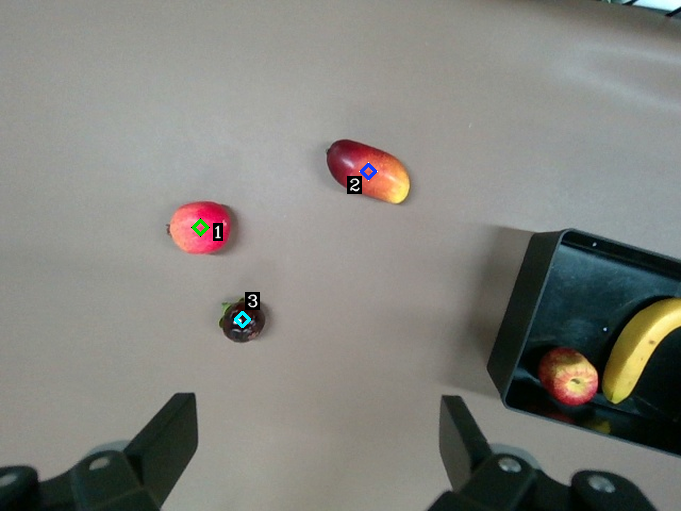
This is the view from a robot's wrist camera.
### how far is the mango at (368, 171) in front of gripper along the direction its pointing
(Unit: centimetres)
about 39.0 cm

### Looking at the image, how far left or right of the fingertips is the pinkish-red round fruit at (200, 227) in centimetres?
18.0 cm left

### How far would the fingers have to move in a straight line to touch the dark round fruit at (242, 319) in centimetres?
about 43.6 cm

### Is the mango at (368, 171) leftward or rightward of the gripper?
right

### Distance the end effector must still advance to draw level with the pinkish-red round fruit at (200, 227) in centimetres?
about 38.8 cm

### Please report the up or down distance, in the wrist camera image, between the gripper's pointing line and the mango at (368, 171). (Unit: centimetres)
14.4 cm up

